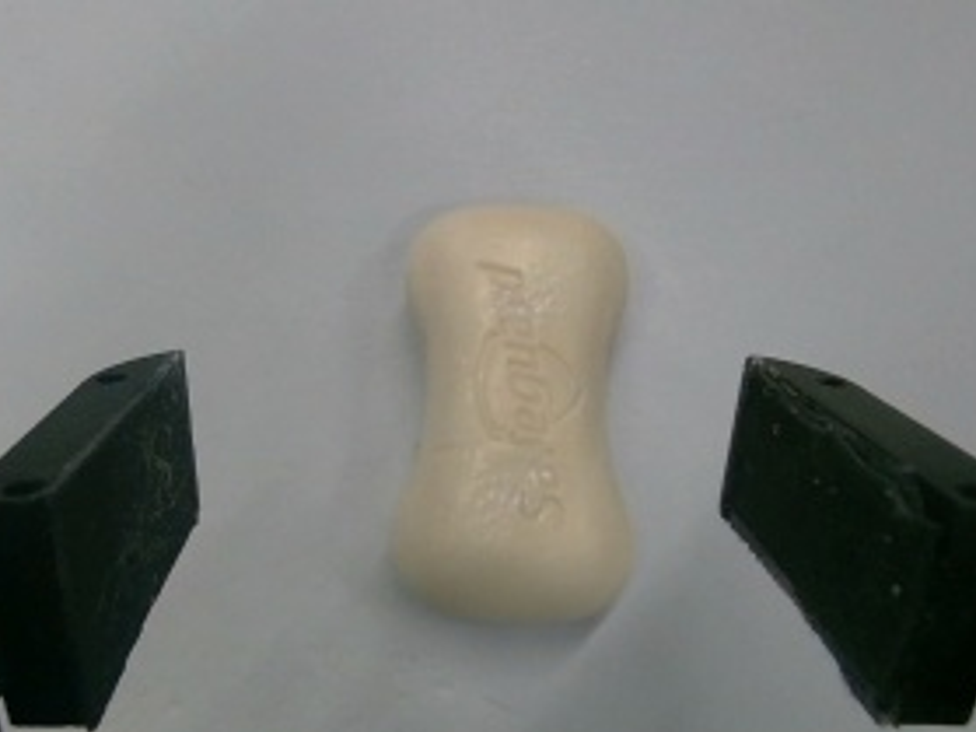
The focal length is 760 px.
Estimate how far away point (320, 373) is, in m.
0.193
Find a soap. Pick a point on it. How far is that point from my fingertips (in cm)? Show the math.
Where the fingertips would meet: at (446, 387), depth ≈ 10.8 cm
Soap: at (515, 411), depth ≈ 15.8 cm
Forward = object depth − fingertip depth = 15.8 − 10.8 = 5.0 cm
Right of the fingertips ≈ 1.7 cm
Down from the fingertips ≈ 0.3 cm
Distance = √(forward² + right² + down²) = √(5.0² + 1.7² + 0.3²) = 5.3 cm
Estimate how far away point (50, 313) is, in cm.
19.8
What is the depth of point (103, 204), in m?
0.205
